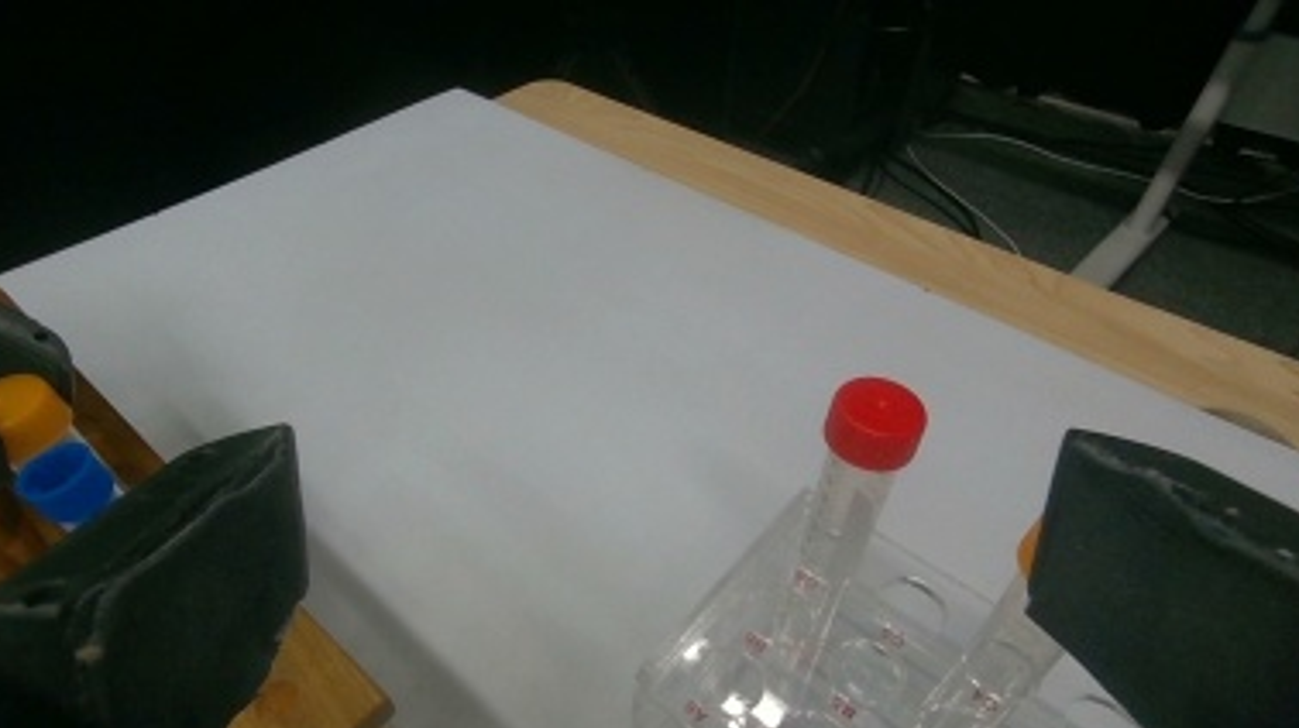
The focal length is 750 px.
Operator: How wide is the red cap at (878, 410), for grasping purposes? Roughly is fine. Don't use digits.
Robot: Two centimetres
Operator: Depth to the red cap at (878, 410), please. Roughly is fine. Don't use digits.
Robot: Seventeen centimetres
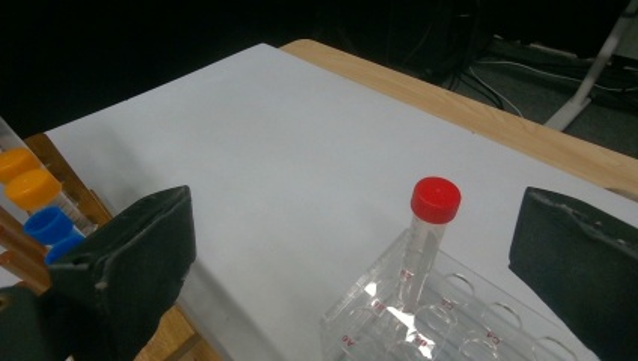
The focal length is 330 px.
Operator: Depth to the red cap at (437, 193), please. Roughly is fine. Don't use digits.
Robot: Fifteen centimetres
